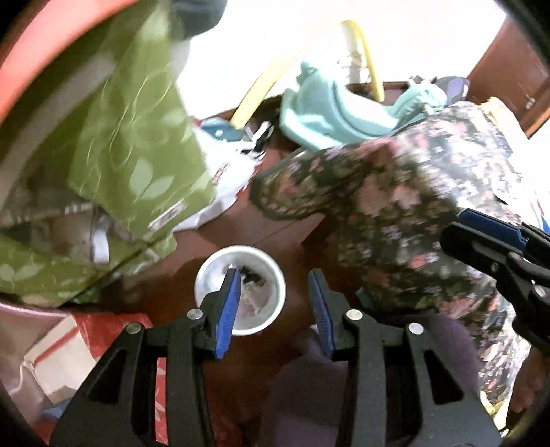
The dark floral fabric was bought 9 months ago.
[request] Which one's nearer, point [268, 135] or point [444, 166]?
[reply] Looking at point [268, 135] and point [444, 166], the camera sits closer to point [444, 166].
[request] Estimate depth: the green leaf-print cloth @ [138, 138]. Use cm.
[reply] Looking through the camera, the green leaf-print cloth @ [138, 138] is about 14.3 centimetres away.
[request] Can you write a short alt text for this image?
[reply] A gripper's dark fingers point toward a white bowl on a floor surrounded by patterned fabrics.
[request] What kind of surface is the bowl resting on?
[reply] It is resting on a dark reddish-brown floor.
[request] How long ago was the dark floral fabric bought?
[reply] 9 months ago
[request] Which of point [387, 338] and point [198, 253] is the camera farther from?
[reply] Checking point [387, 338] against point [198, 253], the farther from the camera turns out to be point [198, 253].
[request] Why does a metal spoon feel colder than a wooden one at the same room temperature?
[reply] Metal conducts heat away from your hand faster than wood does.
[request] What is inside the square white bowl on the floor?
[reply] The bowl is round, with small pale bits inside.
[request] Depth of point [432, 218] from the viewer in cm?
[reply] Seen from the camera, point [432, 218] lies at a depth of 21.2 centimetres.
